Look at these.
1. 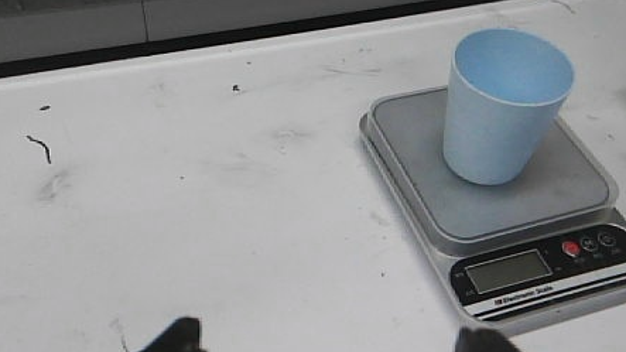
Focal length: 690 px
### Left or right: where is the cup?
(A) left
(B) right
(B) right

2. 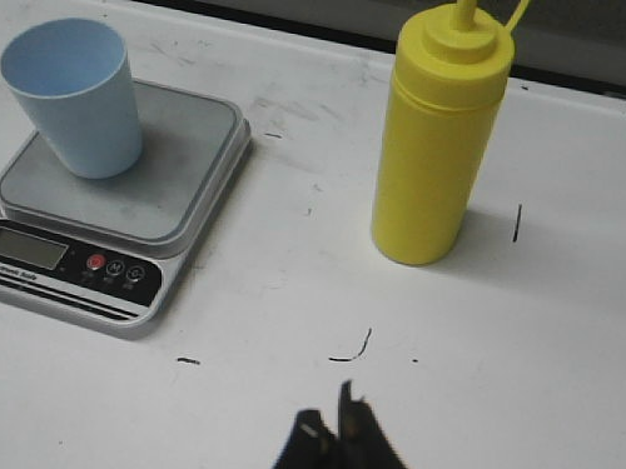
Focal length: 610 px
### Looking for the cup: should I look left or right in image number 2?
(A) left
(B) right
(A) left

